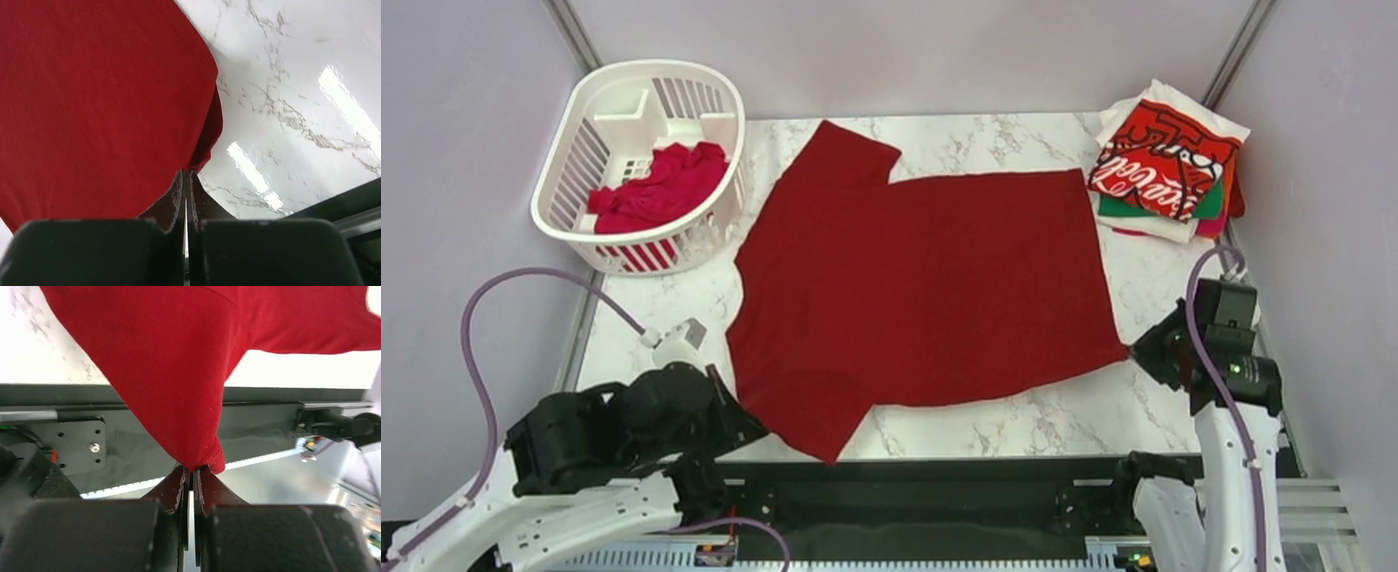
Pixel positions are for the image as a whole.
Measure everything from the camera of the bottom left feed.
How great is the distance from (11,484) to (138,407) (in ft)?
0.313

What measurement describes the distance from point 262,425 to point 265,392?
6.5 centimetres

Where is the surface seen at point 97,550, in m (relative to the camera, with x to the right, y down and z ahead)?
(-0.012, 0.016, 0.030)

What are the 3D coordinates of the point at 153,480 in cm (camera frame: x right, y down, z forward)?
(-6.3, 7.9, 36.6)

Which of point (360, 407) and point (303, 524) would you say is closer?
point (303, 524)

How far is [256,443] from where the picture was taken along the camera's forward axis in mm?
475

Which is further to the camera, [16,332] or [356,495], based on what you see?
[356,495]

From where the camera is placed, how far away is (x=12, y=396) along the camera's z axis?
0.770ft

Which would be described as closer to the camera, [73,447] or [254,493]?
[73,447]

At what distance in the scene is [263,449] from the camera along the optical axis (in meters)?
0.495

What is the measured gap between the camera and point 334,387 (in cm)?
57.1

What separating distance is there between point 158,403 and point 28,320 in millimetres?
161

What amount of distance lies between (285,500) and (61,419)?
58.7 cm

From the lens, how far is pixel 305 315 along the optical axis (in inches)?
14.16

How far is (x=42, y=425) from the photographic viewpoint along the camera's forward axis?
25.0 centimetres

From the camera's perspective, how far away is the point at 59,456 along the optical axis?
0.270 m

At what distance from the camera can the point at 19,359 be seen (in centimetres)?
22.7

